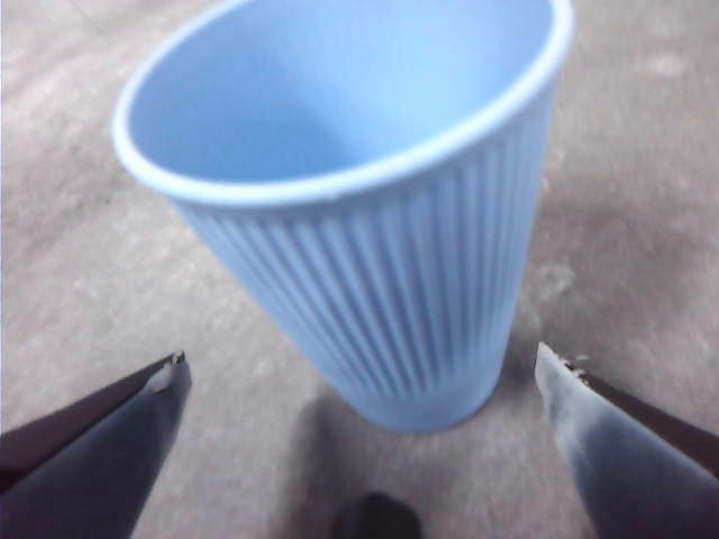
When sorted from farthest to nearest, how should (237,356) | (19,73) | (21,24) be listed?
(21,24)
(19,73)
(237,356)

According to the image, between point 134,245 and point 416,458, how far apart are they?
0.551ft

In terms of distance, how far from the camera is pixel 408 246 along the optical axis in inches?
2.85

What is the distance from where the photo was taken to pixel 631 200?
193mm

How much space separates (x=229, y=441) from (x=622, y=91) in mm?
226

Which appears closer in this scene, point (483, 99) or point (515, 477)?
point (483, 99)

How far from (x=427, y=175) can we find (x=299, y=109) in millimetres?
70

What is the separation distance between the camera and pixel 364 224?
68 mm

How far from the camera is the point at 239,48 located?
108mm

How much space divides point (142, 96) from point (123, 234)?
6.96 inches

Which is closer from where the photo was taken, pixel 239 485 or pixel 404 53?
pixel 404 53

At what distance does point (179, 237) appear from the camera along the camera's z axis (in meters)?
0.24

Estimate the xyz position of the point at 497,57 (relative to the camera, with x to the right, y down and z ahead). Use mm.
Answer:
(26, -43, 103)

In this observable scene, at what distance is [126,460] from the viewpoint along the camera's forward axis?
10.1cm

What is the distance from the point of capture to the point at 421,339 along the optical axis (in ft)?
0.31

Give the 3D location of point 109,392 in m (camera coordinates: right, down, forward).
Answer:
(-0.052, 0.025, 0.103)

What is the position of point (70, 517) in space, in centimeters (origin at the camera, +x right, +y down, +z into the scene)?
(-5.0, 4.2, 8.5)

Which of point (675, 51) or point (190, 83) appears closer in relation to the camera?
point (190, 83)

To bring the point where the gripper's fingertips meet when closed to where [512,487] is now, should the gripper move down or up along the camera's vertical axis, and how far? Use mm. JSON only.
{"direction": "down", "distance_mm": 33}

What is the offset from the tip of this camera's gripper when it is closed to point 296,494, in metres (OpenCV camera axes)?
(-0.021, 0.040, 0.014)

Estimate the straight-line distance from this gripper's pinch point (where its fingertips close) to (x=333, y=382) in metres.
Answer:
0.01

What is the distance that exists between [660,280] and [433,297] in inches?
4.72

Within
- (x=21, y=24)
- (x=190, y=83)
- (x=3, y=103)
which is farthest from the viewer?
(x=21, y=24)

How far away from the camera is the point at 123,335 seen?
20.3 cm

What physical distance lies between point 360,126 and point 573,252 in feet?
0.32

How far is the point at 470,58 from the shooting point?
11.0 cm

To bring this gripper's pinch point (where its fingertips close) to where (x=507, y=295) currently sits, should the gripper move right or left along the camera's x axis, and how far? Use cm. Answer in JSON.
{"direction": "right", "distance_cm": 2.8}
